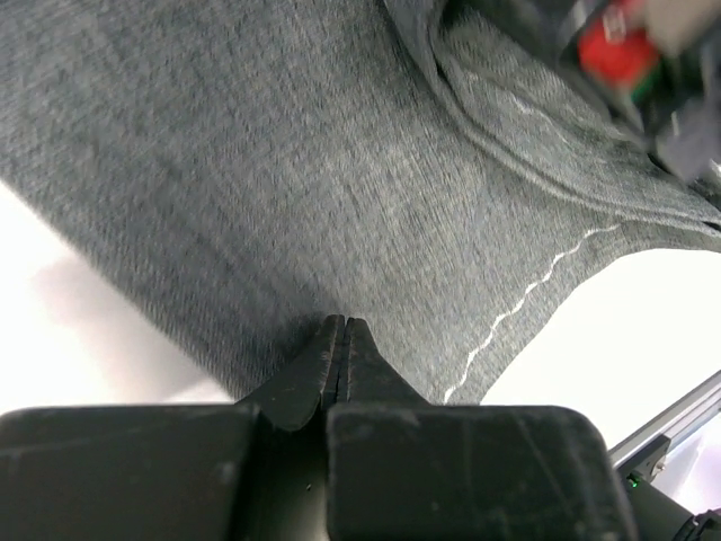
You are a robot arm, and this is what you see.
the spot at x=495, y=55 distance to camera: 6 inches
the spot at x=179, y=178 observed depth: 4 inches
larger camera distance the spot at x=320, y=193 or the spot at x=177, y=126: the spot at x=320, y=193
